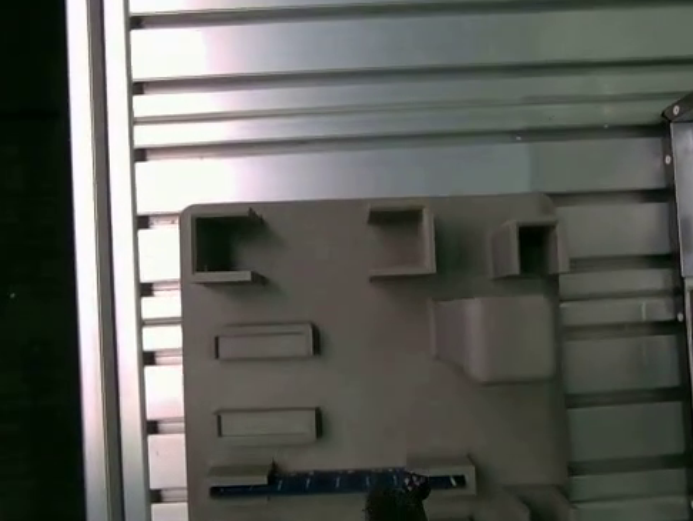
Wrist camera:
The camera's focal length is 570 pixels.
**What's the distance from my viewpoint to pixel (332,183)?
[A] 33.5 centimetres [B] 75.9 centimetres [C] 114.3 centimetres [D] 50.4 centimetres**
[A]

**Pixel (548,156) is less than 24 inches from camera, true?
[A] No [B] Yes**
[B]

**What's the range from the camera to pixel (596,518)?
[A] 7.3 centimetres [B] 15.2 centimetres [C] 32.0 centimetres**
[C]

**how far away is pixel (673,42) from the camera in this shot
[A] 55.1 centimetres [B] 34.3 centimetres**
[B]

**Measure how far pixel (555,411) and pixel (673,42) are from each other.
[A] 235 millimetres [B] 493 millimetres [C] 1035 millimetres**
[A]

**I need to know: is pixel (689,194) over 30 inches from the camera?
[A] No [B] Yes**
[A]

